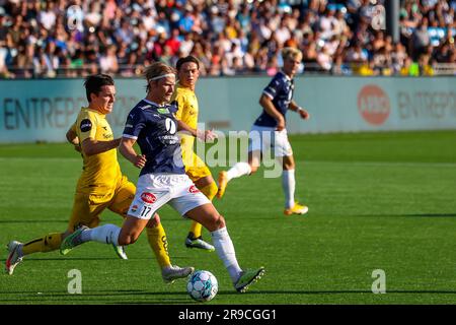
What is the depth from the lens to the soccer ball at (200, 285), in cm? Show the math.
Edge pixels: (186, 285), (218, 285)
Physical size across the line of sight ≈ 26.5 cm
Size in the image = 218 - 186 = 32 px
Focal length ≈ 1170 px
Distance = focal length * physical size / size in the image = 1170 * 26.5 / 32 = 968.9 cm
